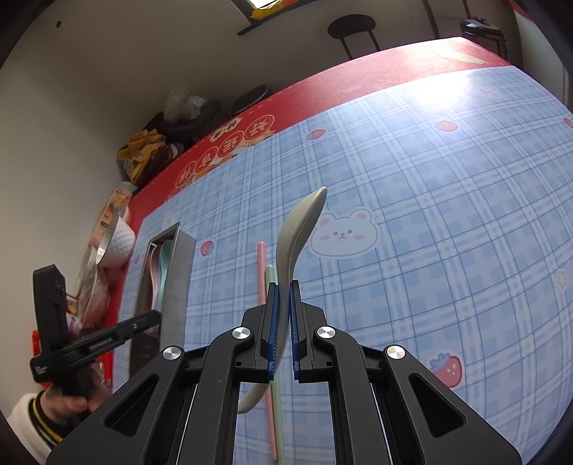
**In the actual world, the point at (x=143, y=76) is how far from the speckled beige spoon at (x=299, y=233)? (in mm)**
1430 mm

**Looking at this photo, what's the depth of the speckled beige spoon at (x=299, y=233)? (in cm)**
12.0 cm

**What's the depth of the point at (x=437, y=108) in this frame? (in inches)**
7.8 in

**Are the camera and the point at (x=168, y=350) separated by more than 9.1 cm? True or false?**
false

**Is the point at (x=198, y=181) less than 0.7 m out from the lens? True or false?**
true

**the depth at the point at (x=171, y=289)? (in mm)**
249 mm

